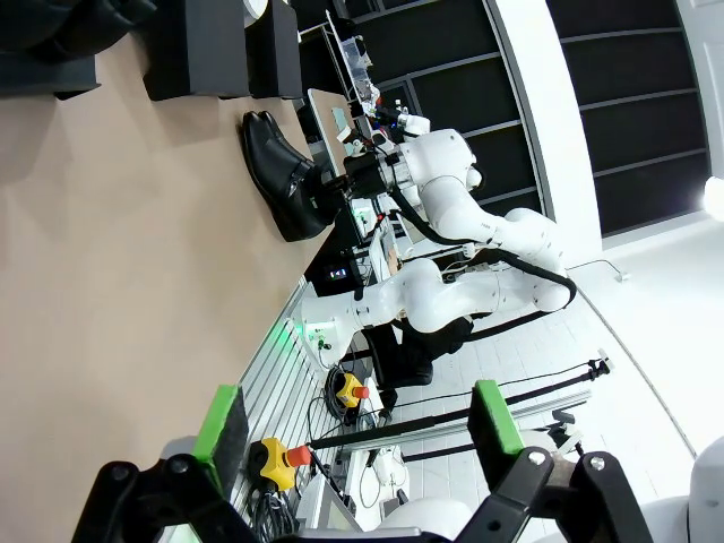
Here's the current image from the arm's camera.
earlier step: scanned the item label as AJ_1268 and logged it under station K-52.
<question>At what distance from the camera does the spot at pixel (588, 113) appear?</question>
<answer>3.34 meters</answer>
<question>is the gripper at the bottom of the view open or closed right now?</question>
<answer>it's open, with a wide gap between its two fingers.</answer>
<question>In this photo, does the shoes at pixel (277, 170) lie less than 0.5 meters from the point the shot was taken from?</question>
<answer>nope</answer>
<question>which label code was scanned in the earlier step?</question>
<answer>the label scanned earlier was AJ_1268.</answer>
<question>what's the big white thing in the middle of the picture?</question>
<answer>a white robot arm</answer>
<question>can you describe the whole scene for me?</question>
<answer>the camera is turned sideways, looking past a black gripper with green-tipped fingers at a tan work surface with black shoes and dark boxes on it. a white robot arm reaches over the surface, with yellow and red stop buttons and cables nearby. behind it are white walls and big dark windows with thin frames.</answer>
